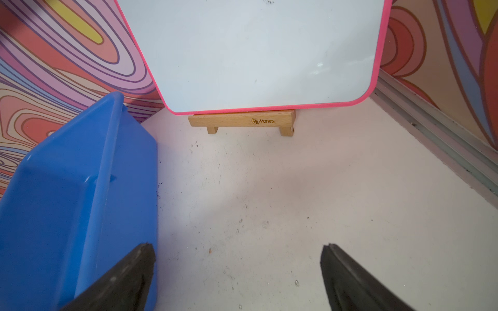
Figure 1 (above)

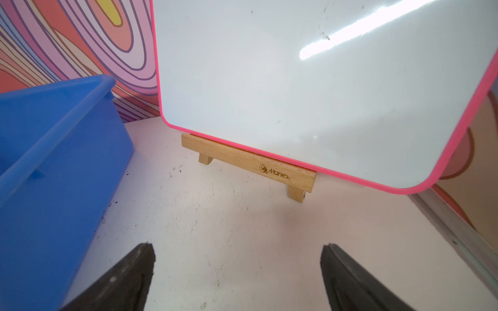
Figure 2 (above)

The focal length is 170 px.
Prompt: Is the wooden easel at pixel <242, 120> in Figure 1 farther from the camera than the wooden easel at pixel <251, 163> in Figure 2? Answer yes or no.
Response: yes

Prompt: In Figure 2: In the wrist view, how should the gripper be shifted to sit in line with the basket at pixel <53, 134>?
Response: left 0.20 meters; up 0.02 meters

